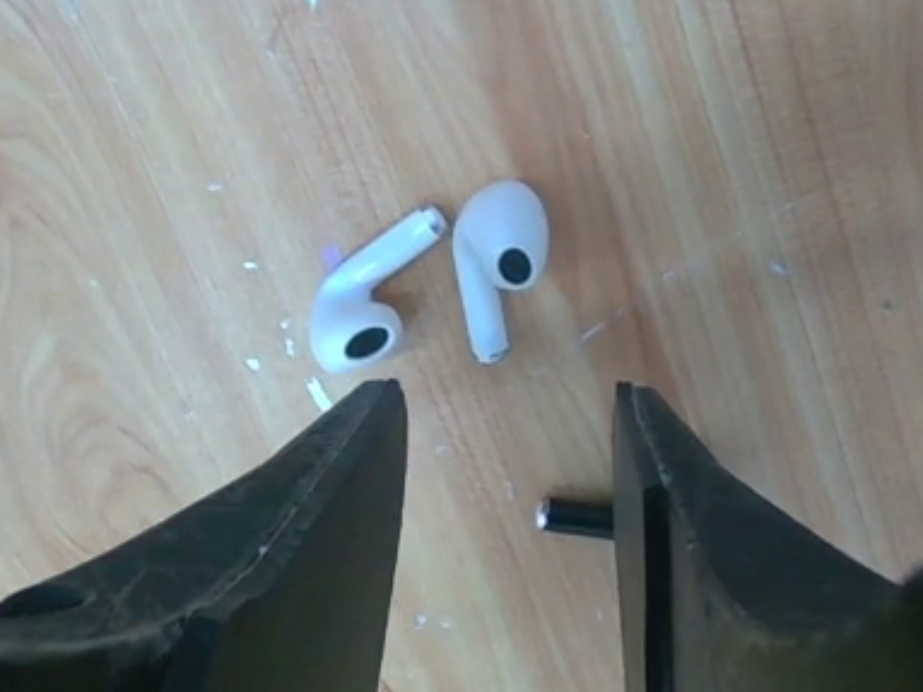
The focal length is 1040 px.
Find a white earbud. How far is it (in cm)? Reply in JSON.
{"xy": [355, 326], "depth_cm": 17.8}
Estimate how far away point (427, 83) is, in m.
0.168
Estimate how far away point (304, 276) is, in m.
0.179
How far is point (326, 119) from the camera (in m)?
0.171
